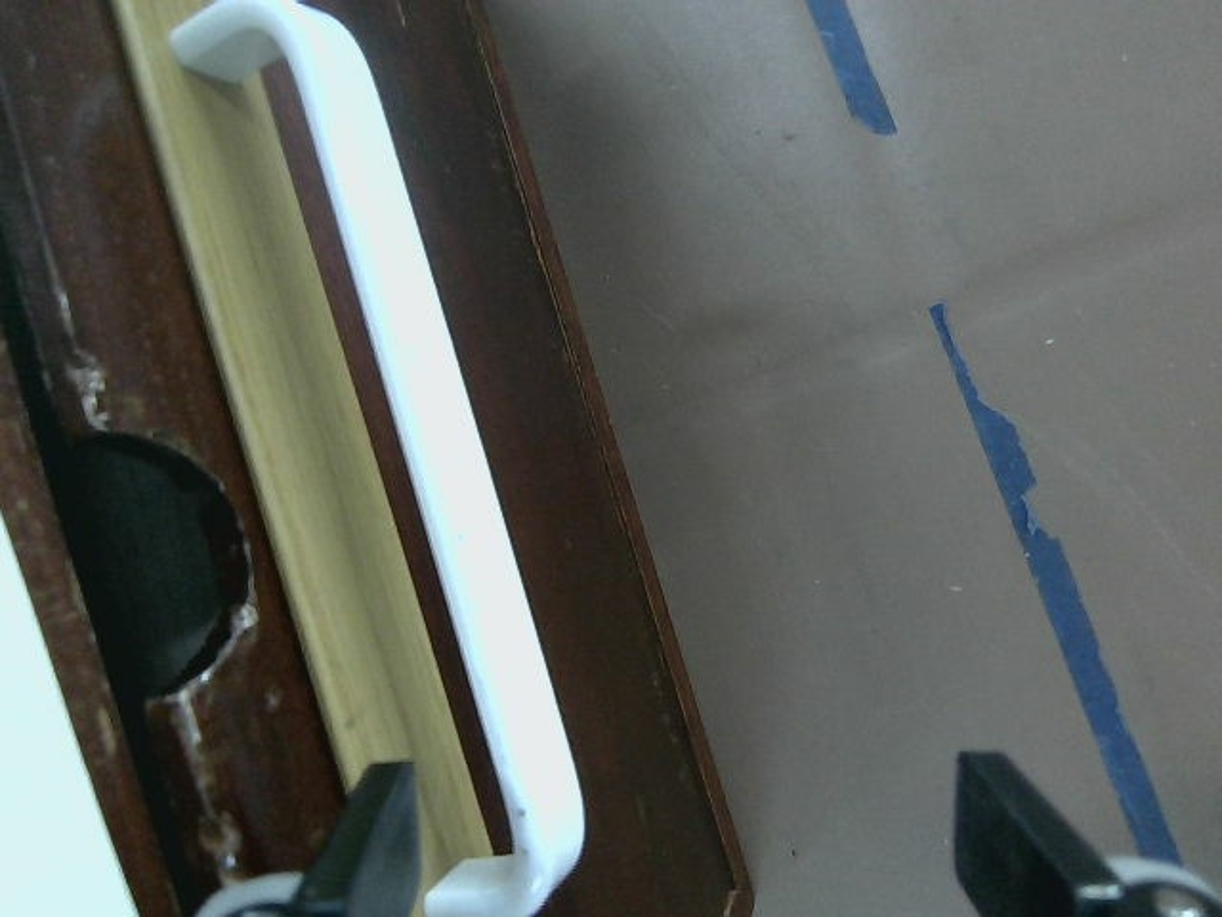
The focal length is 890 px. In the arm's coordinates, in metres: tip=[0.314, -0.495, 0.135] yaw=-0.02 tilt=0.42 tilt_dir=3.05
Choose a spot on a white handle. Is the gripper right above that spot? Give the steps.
White handle: at (235, 37)
Where the gripper would land: (828, 599)
Error right in the image ≈ -0.071 m
Error up in the image ≈ 0.134 m
Image right, in the arm's axes = (cos(yaw), sin(yaw)) = (cos(-0.02), sin(-0.02)) = (1.000, -0.020)
Image up, in the arm's axes = (-sin(yaw), cos(yaw)) = (0.020, 1.000)
Move = error right · image right + error up · image up = -0.071 · (1.000, -0.020) + 0.134 · (0.020, 1.000) = (-0.068, 0.135) m
Goal = tip + move = (0.314, -0.495) + (-0.068, 0.135) = (0.246, -0.360) m
Length of the move = √((-0.068)² + 0.135²) = 0.151 m
Lined up (within 0.02 m)? 0.151 ≥ 0.02, so no
